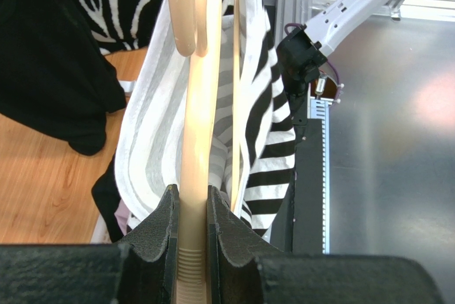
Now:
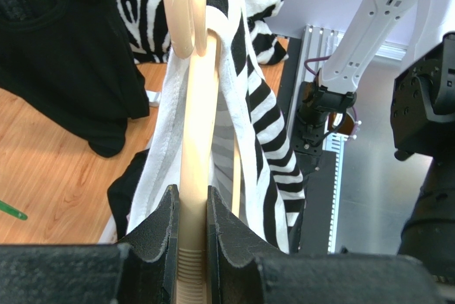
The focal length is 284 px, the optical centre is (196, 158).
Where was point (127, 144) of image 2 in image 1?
[108, 139]
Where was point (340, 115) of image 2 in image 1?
[321, 80]
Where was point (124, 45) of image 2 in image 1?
[86, 36]
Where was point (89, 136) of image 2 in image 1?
[68, 136]
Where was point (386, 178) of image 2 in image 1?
[374, 139]
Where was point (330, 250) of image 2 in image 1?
[325, 218]
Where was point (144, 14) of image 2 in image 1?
[106, 0]
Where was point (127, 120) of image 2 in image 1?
[105, 114]
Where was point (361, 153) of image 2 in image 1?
[347, 116]
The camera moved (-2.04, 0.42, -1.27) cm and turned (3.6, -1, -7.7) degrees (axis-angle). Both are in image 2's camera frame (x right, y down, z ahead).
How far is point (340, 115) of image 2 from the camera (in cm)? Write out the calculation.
Same point in image 1: (321, 80)
Lens distortion: small
Without the rotation = (321, 80) rotated by (-3.6, 1, 7.7) degrees = (333, 116)
Parallax in x = 333 - 340 = -7 px, too small to triangulate
Depth by eye ≈ 66.7 cm
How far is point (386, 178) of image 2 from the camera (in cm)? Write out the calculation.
Same point in image 1: (374, 139)
Lens distortion: small
Without the rotation = (374, 139) rotated by (-3.6, 1, 7.7) degrees = (381, 181)
Parallax in x = 381 - 386 = -5 px, too small to triangulate
Depth by eye ≈ 60.2 cm
